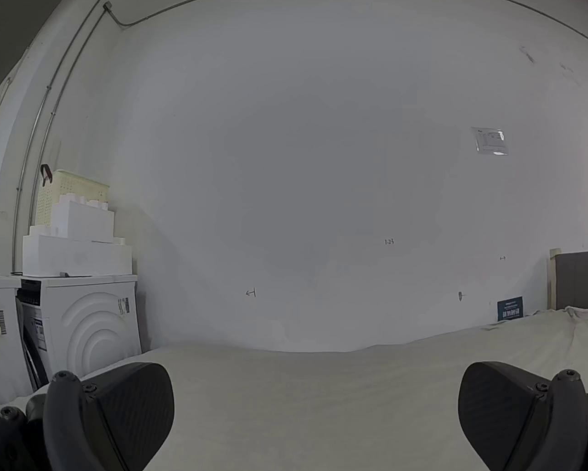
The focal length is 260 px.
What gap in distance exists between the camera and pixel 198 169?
127.5 cm

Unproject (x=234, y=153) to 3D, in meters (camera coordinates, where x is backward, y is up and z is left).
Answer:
(-1.251, 0.415, 0.305)

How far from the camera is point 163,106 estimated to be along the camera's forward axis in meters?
1.372

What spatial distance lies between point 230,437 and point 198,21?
237.6 centimetres

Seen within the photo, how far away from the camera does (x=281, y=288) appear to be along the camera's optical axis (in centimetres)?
114.4

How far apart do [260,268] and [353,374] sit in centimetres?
62.2

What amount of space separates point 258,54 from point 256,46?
89 millimetres

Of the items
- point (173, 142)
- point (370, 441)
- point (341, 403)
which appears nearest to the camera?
point (370, 441)

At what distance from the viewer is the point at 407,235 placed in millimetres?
1088

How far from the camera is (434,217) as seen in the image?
1079mm

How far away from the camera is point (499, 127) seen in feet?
3.497

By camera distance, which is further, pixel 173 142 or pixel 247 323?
pixel 173 142

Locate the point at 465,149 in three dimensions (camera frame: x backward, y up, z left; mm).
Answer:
(-1088, 449, -872)

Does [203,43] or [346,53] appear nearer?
[346,53]

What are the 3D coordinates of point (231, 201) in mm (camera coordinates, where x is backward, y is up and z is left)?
(-1225, 164, 302)

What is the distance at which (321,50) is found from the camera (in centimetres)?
125.8

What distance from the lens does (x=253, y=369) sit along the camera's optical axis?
32.97 inches

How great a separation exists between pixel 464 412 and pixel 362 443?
47.1cm

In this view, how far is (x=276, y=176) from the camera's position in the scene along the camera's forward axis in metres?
1.204

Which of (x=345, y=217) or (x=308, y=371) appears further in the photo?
(x=345, y=217)

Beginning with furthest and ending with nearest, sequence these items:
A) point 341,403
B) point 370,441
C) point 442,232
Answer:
point 442,232 → point 341,403 → point 370,441

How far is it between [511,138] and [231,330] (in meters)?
1.829

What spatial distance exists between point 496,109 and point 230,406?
1.857 meters
